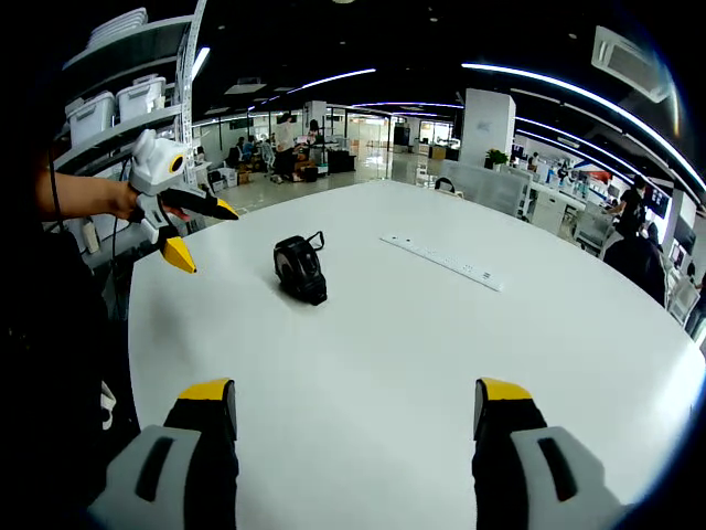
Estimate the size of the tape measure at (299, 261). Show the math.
Actual span: about 9.8 cm
Opposite edges: (297, 235), (302, 299)
Span in pixels = sqrt((302 - 297)^2 + (299 - 235)^2) = 64 px
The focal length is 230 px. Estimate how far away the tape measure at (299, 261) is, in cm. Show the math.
Distance = focal length * actual span / span in pixels = 230 * 9.8 / 64 = 35.2 cm
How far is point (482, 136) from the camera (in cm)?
393.1
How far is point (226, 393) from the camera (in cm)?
8.5
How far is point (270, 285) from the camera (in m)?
0.386
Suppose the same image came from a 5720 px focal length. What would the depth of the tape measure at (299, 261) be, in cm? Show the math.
Distance = focal length * actual span / span in pixels = 5720 * 9.8 / 64 = 875.9 cm
